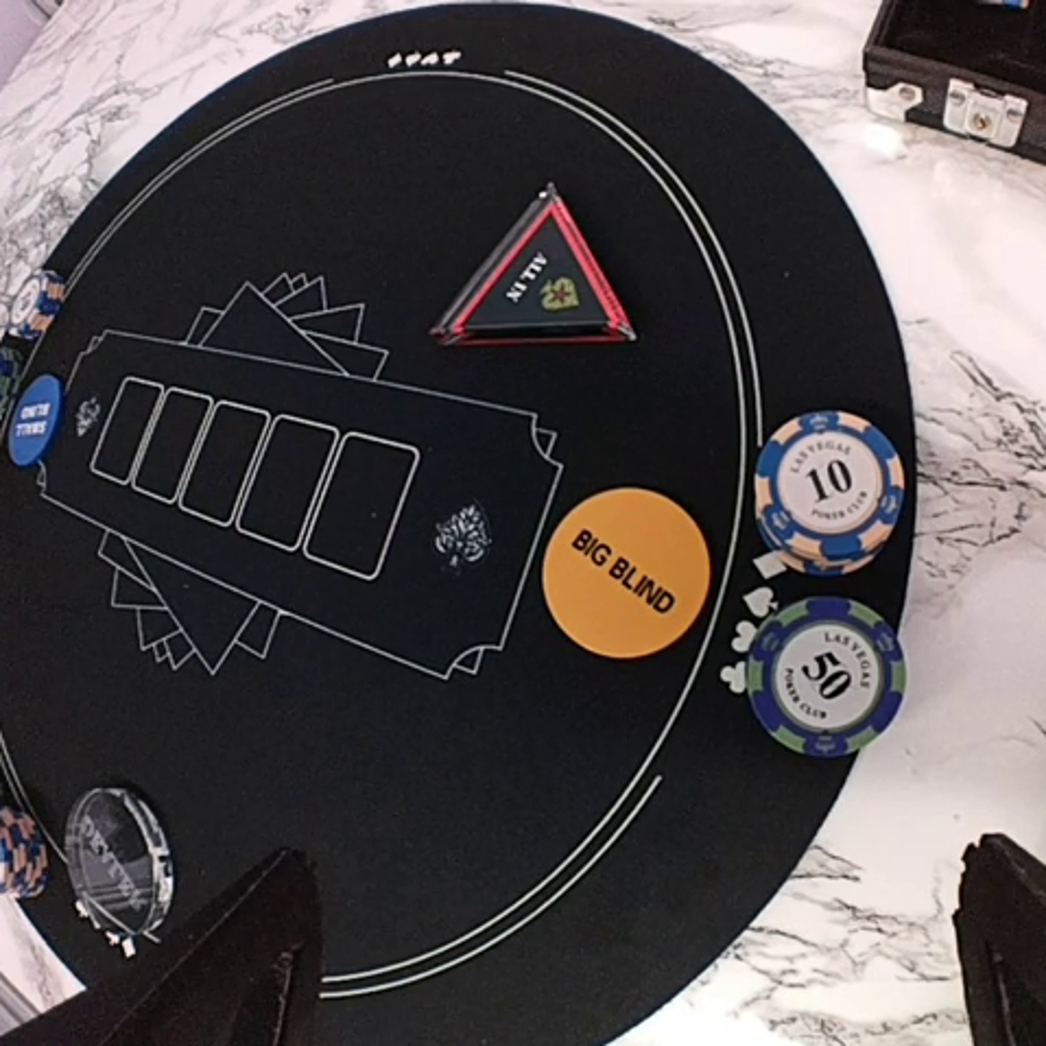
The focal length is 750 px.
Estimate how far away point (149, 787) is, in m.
0.236
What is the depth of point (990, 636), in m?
0.194
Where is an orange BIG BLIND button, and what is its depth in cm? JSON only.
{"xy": [625, 573], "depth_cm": 21.4}
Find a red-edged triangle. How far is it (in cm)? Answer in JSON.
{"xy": [538, 289], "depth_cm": 24.1}
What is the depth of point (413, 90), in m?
0.291
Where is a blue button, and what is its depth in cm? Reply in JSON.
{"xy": [38, 409], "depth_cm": 29.7}
